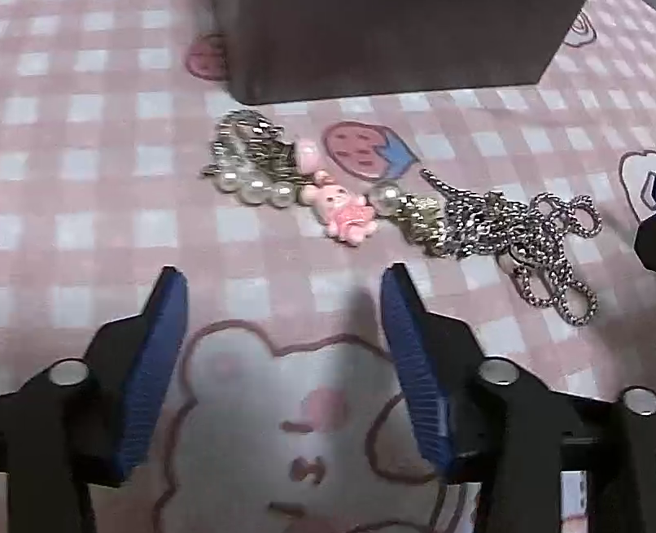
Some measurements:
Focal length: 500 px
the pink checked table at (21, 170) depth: 134 millimeters
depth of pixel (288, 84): 160 millimeters
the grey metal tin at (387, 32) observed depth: 149 millimeters
